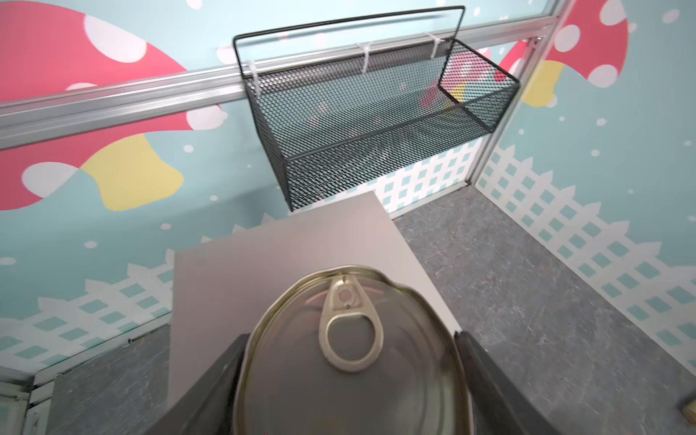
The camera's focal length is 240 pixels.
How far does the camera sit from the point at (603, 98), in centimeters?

about 51.7cm

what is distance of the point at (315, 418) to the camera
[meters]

about 0.070m

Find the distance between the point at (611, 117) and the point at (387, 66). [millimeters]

about 508mm

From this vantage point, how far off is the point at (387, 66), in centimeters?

about 40.2cm

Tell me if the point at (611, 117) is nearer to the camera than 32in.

yes

